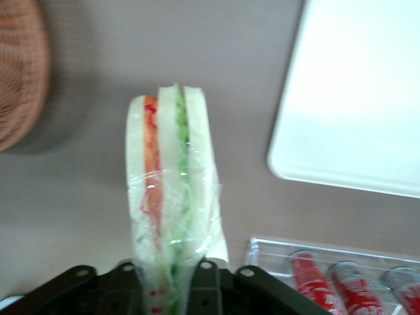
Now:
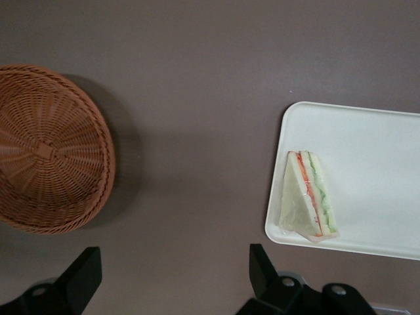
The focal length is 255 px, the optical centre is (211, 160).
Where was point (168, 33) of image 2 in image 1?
out of view
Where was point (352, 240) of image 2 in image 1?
[380, 180]
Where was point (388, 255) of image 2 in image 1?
out of view
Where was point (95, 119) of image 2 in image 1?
out of view
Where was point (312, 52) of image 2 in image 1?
out of view
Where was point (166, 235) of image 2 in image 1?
hidden
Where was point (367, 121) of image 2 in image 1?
out of view
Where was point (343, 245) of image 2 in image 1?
[368, 186]
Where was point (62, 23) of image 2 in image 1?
out of view
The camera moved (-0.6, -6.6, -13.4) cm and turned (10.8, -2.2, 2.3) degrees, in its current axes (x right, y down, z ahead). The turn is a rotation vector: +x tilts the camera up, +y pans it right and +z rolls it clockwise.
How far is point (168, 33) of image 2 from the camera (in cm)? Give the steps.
Match in image 1: out of view, so can't triangulate
Depth by eye ≈ 42.3 cm
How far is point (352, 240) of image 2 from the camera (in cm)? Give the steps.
Match in image 1: (380, 180)
Lens distortion: small
With the camera's turn undone = (380, 180) rotated by (-10.8, 2.2, -2.3) degrees = (402, 223)
Shift in x = 402 - 352 = 50 px
Pixels from centre = 402 - 211 = 191 px
Depth = (focal length * move right - pixels from centre * move ahead) / shift = (255 * (-0.6) - 191 * (-13.4)) / 50 = (-153 - (-2559.4)) / 50 = 2406.4 / 50 = 48.1 cm
